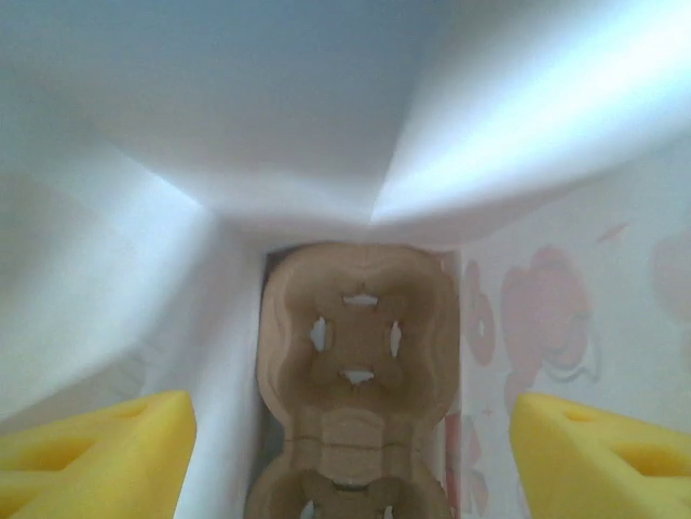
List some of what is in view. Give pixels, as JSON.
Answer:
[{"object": "brown cardboard cup carrier", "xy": [356, 362]}]

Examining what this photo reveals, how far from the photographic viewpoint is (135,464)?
0.071m

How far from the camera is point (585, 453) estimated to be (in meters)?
0.065

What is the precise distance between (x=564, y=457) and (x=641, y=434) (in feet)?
0.044

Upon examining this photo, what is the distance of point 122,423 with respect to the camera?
74 mm

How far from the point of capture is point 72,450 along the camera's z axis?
7.1 centimetres

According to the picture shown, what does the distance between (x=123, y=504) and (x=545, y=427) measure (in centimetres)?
7.4

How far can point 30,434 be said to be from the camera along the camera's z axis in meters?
0.070

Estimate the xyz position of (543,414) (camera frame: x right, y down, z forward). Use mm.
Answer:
(37, 29, 79)

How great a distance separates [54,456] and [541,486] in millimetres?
88

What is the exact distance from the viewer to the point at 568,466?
7.0 centimetres

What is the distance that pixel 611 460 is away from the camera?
63 millimetres

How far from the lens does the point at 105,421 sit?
75mm

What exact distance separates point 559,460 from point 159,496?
0.074 m

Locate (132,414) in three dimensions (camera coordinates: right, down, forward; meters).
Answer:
(-0.040, 0.030, 0.079)
